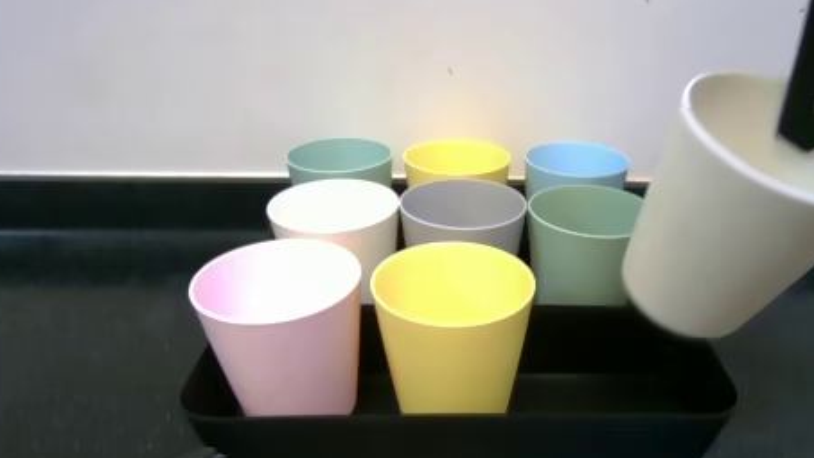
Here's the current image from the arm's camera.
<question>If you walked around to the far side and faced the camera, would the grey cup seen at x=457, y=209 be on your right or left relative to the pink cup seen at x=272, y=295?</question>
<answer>left</answer>
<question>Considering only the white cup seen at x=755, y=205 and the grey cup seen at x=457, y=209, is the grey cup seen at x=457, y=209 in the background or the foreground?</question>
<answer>the background</answer>
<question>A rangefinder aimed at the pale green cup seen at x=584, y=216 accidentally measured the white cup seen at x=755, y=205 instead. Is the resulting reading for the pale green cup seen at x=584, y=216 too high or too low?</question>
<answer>too low</answer>
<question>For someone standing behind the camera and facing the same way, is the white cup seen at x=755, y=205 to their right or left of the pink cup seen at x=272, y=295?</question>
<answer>right</answer>
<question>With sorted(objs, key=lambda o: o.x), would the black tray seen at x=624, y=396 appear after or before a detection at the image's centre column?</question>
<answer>after</answer>
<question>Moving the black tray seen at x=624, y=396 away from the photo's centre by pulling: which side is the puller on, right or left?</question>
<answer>right</answer>
